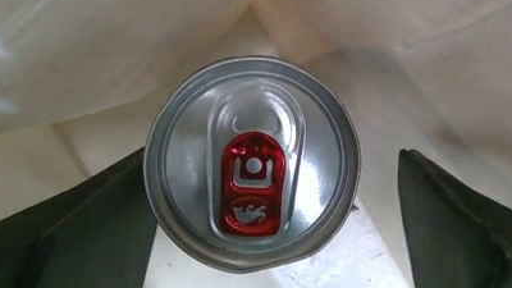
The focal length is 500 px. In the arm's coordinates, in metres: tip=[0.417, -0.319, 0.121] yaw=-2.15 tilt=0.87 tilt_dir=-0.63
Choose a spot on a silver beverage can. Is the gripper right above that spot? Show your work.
Silver beverage can: pixel (252, 156)
Going straight down, the gripper lands at: (280, 159)
Gap right in the image ~ -0.008 m
Gap up in the image ~ 0.005 m
Image right, in the arm's axes = (cos(yaw), sin(yaw)) = (cos(-2.15), sin(-2.15)) = (-0.547, -0.837)
Image up, in the arm's axes = (-sin(yaw), cos(yaw)) = (0.837, -0.547)
Move = gap right * image right + gap up * image up = -0.008 * (-0.547, -0.837) + 0.005 * (0.837, -0.547) = (0.009, 0.004) m
Goal = tip + move = (0.417, -0.319) + (0.009, 0.004) = (0.426, -0.315) m
Distance to move = sqrt(0.009**2 + 0.004**2) = 0.010 m
Lined up (within 0.02 m)? 0.010 < 0.02, so yes
